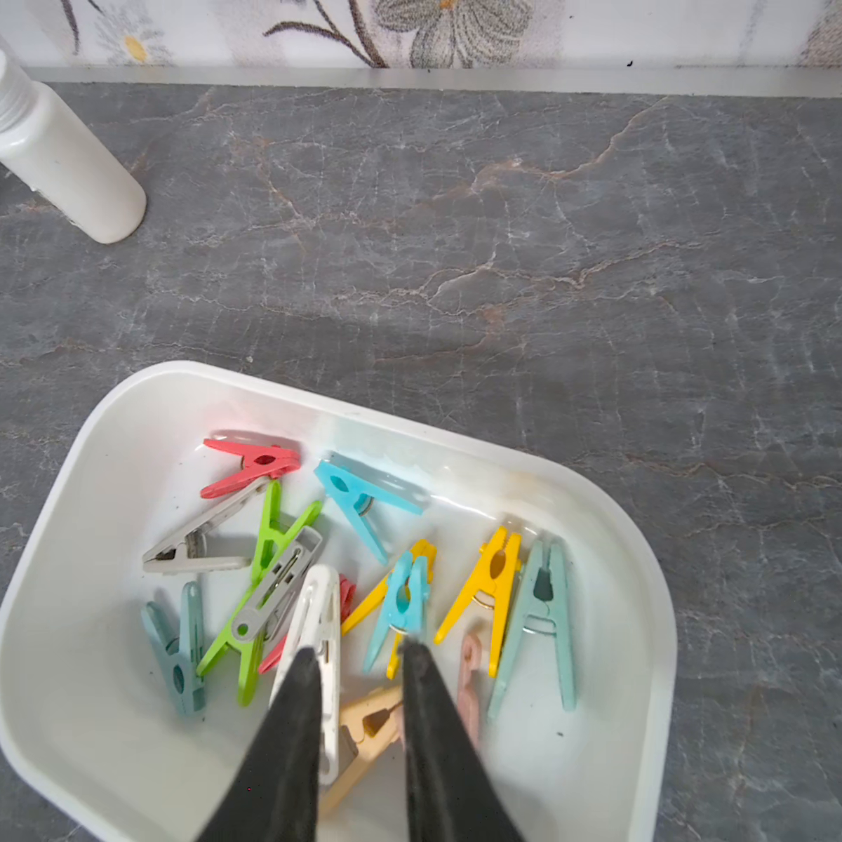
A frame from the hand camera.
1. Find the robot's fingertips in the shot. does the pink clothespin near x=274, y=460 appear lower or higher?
Higher
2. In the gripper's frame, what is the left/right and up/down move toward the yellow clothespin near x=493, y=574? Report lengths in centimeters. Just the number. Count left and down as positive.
[-6, 6]
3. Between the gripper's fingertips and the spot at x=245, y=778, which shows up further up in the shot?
The gripper's fingertips
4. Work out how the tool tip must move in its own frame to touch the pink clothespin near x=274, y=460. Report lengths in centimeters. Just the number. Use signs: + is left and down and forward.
[4, 5, 15]
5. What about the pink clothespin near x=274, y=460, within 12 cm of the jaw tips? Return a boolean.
False
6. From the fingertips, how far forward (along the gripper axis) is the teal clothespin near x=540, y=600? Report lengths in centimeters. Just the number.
8
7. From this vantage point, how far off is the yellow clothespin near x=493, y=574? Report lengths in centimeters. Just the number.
21
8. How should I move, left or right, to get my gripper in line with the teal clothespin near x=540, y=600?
right
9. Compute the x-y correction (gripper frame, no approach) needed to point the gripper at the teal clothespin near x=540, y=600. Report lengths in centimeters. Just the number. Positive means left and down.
[-8, 7]
